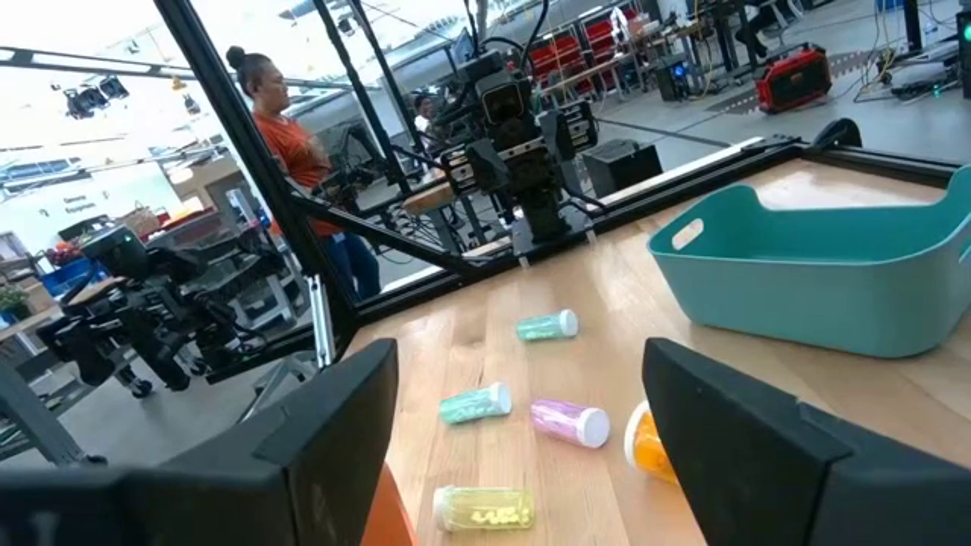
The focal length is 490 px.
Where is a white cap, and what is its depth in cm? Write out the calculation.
Position in the image: (595, 422)
Edge pixels: (593, 408), (593, 446)
Span in pixels = 446 - 408 = 38 px
Actual span ≈ 2.6 cm
Distance = focal length * actual span / span in pixels = 490 * 2.6 / 38 = 33.5 cm
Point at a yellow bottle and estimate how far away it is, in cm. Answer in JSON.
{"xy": [471, 507], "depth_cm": 32.9}
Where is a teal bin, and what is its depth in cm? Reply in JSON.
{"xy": [844, 279], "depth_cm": 29.5}
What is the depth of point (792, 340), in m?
0.356
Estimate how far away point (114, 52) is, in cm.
357.4
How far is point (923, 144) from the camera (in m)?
2.376
